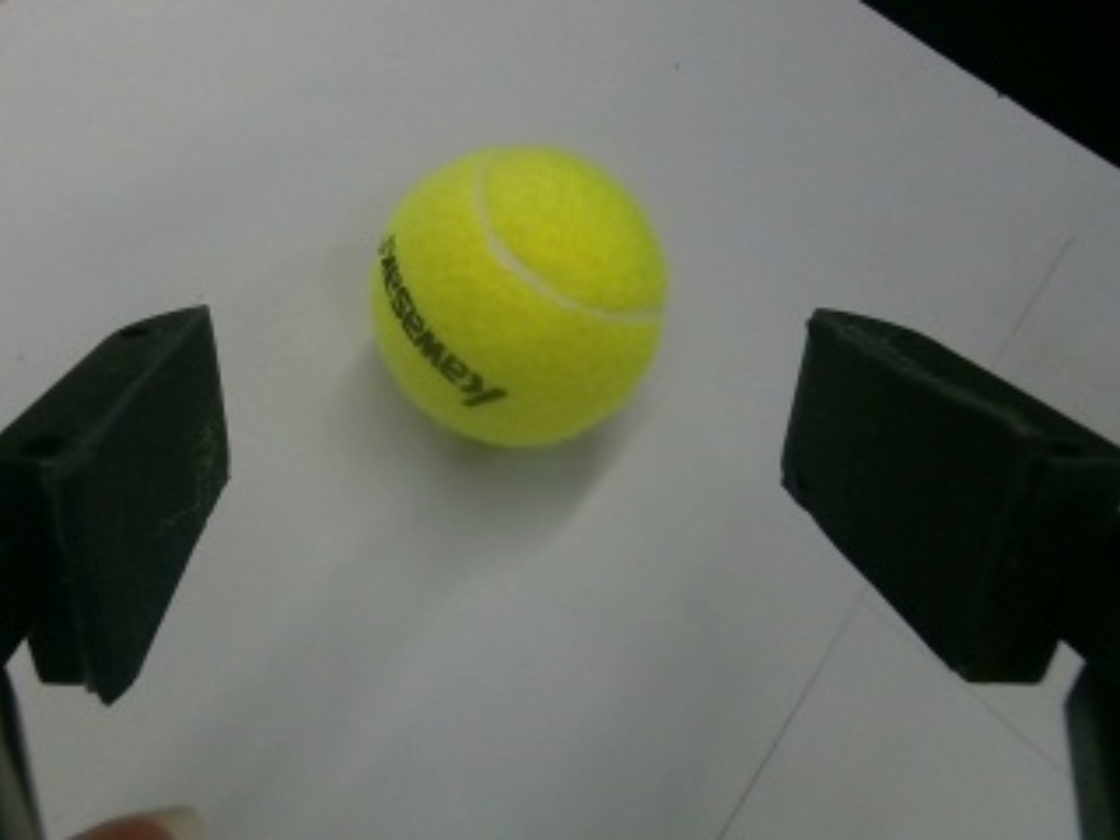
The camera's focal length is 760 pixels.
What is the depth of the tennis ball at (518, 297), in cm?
15.8
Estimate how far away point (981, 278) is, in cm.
26.0
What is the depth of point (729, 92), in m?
0.281
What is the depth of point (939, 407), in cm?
8.0
